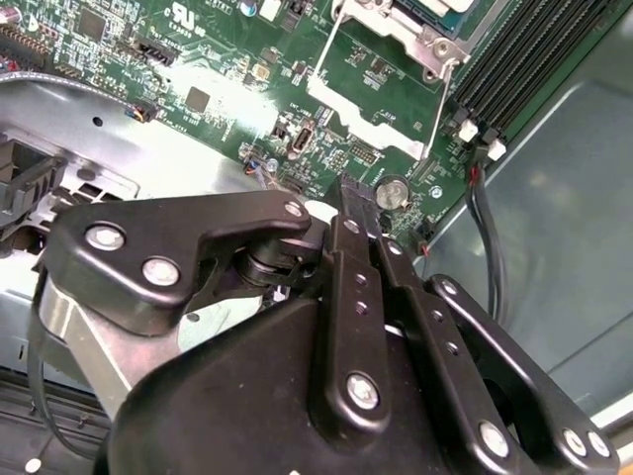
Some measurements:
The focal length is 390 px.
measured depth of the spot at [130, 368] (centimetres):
6.5
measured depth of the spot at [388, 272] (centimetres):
11.6
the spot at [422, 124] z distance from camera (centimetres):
21.7
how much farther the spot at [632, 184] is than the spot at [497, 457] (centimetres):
8.6
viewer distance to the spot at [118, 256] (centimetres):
6.9
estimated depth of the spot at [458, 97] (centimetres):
20.5
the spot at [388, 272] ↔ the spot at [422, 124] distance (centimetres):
13.0
